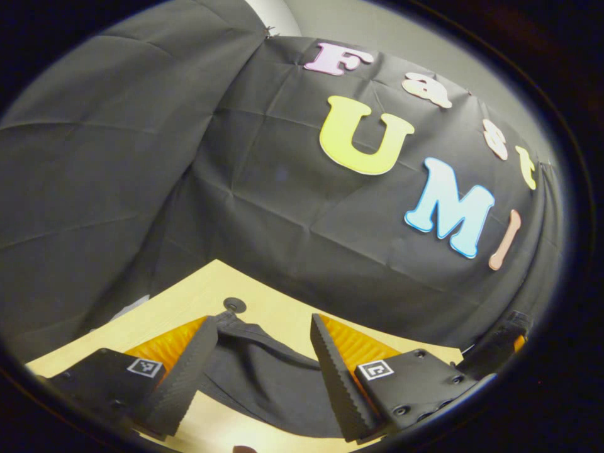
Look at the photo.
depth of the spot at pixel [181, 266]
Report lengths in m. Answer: ~1.054 metres
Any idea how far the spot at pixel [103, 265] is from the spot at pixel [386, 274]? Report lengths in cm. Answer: ~128.7 centimetres
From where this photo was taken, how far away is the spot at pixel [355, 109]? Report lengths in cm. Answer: ~65.9 centimetres
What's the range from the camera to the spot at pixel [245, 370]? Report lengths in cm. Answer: ~28.8 centimetres
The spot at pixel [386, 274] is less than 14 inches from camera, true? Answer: nope
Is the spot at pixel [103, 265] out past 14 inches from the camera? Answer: yep
